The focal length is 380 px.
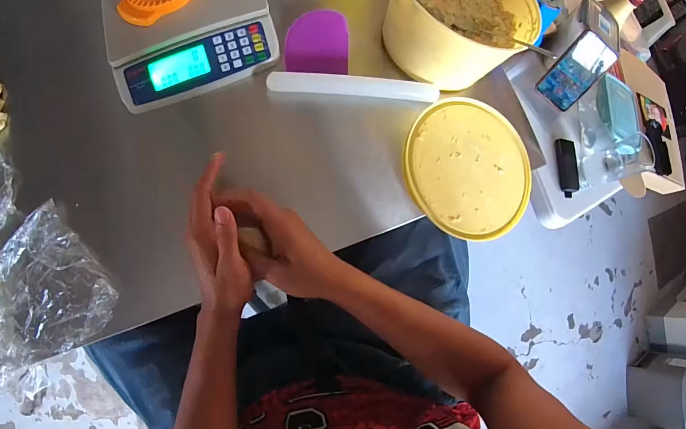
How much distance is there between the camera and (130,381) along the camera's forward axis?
43.9 centimetres

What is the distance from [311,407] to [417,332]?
0.507 feet

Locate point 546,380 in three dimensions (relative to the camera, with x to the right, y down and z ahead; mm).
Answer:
(911, 709, 1354)

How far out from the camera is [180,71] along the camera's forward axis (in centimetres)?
42.8

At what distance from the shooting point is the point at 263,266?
0.348 meters

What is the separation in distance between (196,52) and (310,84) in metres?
0.155

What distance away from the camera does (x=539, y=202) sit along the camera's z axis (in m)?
0.588

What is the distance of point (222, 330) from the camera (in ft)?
1.139

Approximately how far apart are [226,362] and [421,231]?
0.314 m

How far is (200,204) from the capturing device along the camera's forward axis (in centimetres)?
33.6

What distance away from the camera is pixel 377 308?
369mm

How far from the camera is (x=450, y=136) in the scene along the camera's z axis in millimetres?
490

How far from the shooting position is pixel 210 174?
34.2 centimetres

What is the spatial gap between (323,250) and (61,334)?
0.363 metres

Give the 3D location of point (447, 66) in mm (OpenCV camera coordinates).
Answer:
(134, -187, 435)

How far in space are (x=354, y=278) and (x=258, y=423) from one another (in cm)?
22.1

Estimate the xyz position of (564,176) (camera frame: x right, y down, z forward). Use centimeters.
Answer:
(38.9, -7.2, 57.4)
